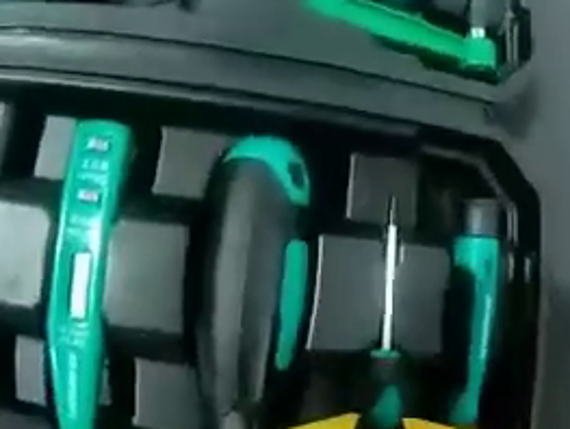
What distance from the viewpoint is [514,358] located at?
124 mm

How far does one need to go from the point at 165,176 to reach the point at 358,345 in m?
0.075

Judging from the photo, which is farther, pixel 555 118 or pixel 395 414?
pixel 555 118

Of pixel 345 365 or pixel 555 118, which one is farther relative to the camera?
pixel 555 118

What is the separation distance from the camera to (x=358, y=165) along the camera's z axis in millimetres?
141

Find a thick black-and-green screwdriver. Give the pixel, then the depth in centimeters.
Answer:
(252, 308), 11.9 centimeters

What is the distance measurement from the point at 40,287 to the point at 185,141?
0.061m

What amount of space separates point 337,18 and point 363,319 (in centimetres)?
9.1

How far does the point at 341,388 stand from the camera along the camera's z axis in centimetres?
12.1

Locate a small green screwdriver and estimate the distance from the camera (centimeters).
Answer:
[384, 406], 11.3 centimeters

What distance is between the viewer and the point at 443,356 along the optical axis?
12.6cm

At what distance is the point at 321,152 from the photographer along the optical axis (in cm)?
14.1

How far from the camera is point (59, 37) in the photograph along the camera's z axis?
12.0cm

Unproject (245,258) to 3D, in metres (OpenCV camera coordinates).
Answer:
(-0.011, 0.012, 0.121)

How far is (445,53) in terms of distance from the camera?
0.451ft

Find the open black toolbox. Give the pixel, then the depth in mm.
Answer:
[382, 185], 141 mm

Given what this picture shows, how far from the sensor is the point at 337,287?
0.125m

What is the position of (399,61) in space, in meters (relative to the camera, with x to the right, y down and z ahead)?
(0.033, -0.047, 0.130)

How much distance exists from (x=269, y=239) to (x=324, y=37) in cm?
6.1

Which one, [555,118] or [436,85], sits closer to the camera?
[436,85]
